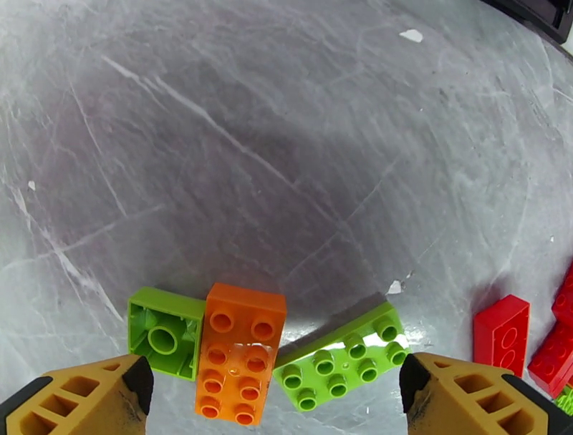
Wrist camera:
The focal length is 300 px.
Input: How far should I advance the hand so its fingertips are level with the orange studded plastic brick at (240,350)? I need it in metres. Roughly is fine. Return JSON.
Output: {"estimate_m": 0.02}
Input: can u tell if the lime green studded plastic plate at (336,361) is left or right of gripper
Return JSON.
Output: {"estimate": "right"}
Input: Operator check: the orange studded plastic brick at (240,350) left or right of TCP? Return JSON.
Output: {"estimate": "left"}
